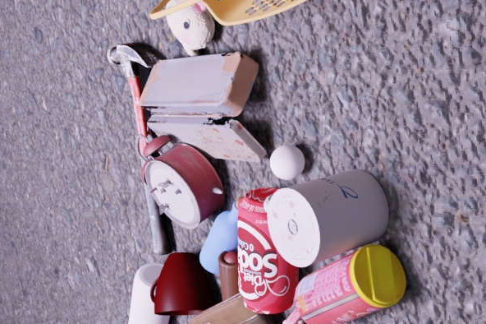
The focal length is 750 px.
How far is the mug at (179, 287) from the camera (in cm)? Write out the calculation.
Opposite edges: (150, 293), (214, 293)
True span ≈ 9.5 cm
Span in the image = 214 − 150 = 64 px
Distance = focal length × true span / span in the image = 750 × 9.5 / 64 = 111.3 cm
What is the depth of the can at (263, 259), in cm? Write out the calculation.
Opposite edges: (265, 187), (269, 314)
True span ≈ 15.5 cm
Span in the image = √((269 − 265)² + (314 − 187)²) = 127 px
Distance = focal length × true span / span in the image = 750 × 15.5 / 127 = 91.5 cm
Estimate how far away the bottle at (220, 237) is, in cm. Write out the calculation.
Opposite edges: (235, 201), (204, 269)
True span ≈ 10.0 cm
Span in the image = √((235 − 204)² + (269 − 201)²) = 75 px
Distance = focal length × true span / span in the image = 750 × 10.0 / 75 = 100.0 cm
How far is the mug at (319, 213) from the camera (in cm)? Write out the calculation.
Opposite edges: (270, 235), (386, 196)
True span ≈ 13.1 cm
Span in the image = √((386 − 270)² + (235 − 196)²) = 122 px
Distance = focal length × true span / span in the image = 750 × 13.1 / 122 = 80.5 cm
